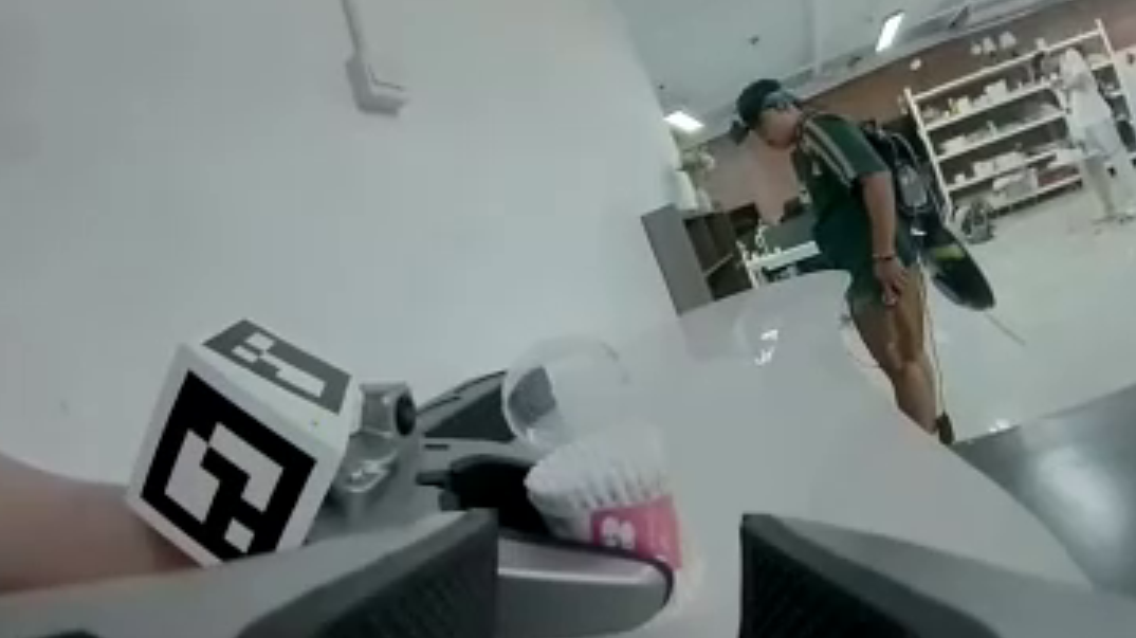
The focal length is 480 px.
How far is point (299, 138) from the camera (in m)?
0.58
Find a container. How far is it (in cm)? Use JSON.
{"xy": [614, 496], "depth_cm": 16.6}
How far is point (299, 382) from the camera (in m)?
0.15
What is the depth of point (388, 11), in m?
0.81
